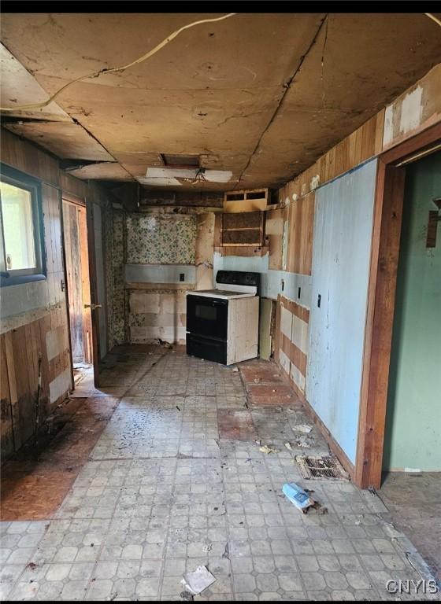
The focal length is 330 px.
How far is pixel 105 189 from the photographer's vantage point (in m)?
4.46

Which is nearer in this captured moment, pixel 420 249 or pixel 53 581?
pixel 53 581

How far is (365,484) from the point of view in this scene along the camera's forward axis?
6.77 ft

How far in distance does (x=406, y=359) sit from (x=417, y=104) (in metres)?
1.45

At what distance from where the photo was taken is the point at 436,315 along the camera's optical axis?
2072 millimetres

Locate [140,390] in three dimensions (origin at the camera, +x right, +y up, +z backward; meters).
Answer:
(-0.86, -0.95, -3.50)

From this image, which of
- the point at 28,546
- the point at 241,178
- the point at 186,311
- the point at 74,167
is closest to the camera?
the point at 28,546

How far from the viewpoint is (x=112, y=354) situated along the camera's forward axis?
4.76 m

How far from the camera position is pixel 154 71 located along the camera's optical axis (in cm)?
144

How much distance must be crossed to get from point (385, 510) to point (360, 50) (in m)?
2.31

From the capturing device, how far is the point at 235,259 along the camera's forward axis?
16.1 feet

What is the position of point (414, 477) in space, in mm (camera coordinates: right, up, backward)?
(1287, -1167, -2170)

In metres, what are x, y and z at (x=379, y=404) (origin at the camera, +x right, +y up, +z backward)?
(0.97, -0.63, -2.00)

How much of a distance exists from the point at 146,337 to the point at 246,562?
4024mm

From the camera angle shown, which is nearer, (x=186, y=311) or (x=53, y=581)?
(x=53, y=581)

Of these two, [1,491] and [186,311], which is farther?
[186,311]

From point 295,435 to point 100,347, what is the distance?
9.47 ft

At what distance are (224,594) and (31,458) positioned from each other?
163 centimetres

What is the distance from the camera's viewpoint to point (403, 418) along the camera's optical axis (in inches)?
84.9

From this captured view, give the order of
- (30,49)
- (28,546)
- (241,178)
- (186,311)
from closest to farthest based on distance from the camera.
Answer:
(30,49) < (28,546) < (241,178) < (186,311)

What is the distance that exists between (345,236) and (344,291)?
1.28 feet

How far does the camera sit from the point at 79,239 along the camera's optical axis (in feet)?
13.0

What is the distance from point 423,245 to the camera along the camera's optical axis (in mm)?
2008
